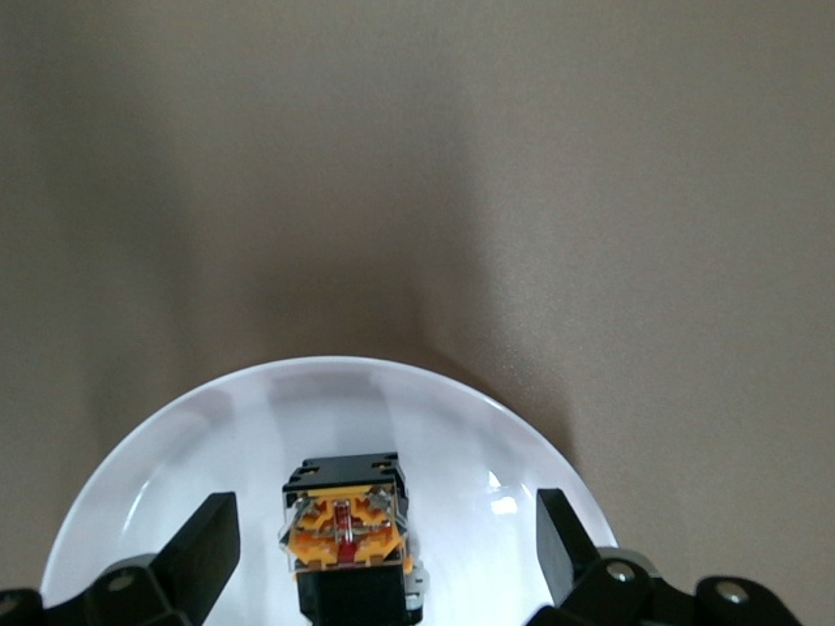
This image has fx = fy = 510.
Question: Measure how far the white plate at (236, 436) sits above or below the gripper's centerline in the wrist view. In inches, please.
Answer: You need 0.8 in up.

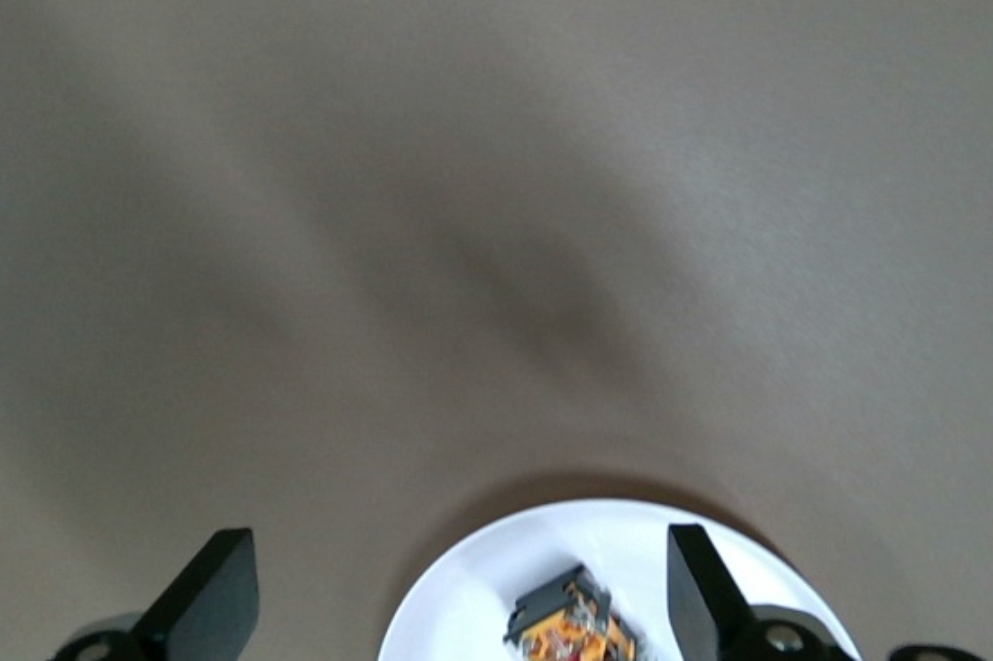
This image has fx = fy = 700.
Question: Measure how far the white plate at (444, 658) sits above or below the gripper's centerline in the wrist view. In inches, please.
Answer: You need 4.0 in down.

